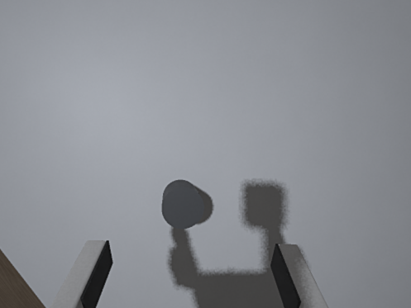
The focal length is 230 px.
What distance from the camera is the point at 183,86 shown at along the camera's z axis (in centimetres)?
23.7

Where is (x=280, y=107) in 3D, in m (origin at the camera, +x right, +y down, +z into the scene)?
(0.080, -0.049, 0.255)

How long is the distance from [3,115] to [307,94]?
0.302 metres

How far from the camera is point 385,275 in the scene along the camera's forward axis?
283mm

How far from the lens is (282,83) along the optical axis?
254 mm

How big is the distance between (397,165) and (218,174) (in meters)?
0.210

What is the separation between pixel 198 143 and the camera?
0.242 metres

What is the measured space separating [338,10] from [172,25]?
0.583 ft

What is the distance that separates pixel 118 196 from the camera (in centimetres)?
23.1

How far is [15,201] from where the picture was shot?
0.216m

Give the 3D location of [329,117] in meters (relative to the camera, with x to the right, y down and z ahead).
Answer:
(0.135, -0.040, 0.264)

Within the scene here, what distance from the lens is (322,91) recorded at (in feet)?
0.857

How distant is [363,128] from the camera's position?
0.271m

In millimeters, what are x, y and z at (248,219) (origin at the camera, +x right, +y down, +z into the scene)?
(46, 71, 253)

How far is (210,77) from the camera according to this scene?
24.1cm
